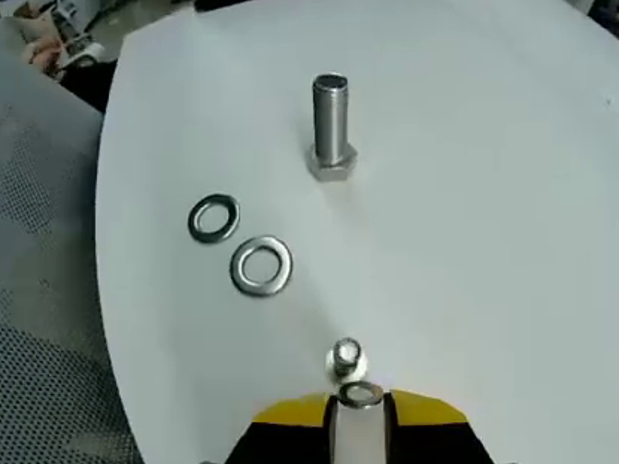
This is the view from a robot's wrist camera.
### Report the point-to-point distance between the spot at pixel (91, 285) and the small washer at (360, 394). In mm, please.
about 219 millimeters

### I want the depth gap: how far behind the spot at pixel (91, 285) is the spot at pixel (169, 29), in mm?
about 179 millimeters

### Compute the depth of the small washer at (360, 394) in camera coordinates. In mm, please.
about 121 millimeters

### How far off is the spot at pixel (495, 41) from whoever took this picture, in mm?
about 317 millimeters

